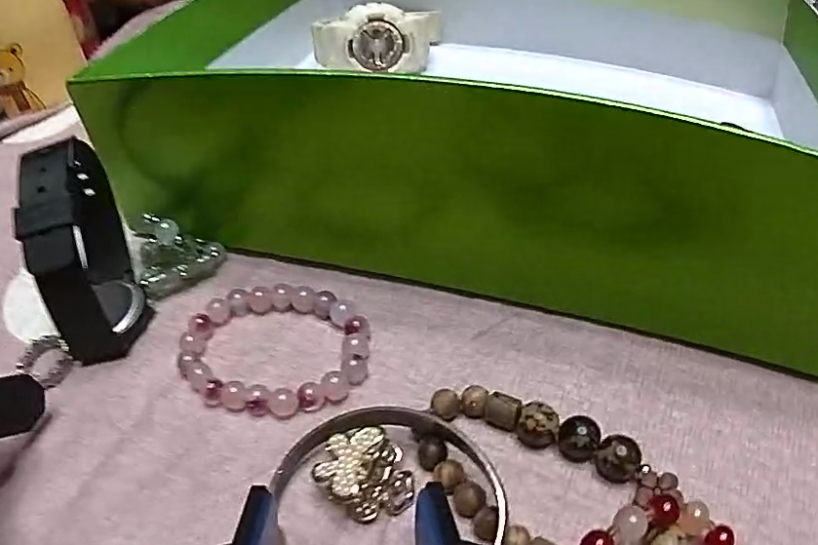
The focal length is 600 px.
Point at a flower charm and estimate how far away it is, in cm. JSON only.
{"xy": [386, 478], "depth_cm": 14.5}
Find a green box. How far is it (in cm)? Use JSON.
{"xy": [503, 214], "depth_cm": 15.7}
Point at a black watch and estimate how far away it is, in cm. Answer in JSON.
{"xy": [79, 263], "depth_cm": 16.6}
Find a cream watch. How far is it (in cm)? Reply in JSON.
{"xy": [376, 34], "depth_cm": 27.2}
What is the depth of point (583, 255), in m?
0.155
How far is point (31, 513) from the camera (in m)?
0.157
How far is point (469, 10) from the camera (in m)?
0.294
